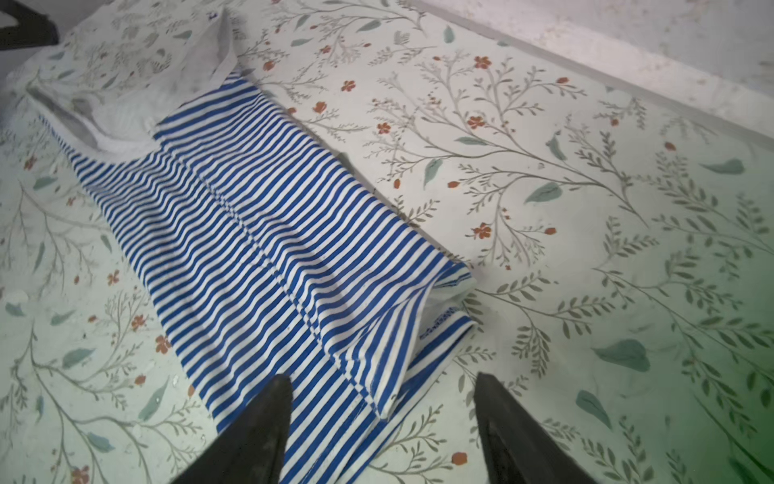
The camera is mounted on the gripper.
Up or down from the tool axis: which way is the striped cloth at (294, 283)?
down
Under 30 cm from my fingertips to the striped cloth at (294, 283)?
yes
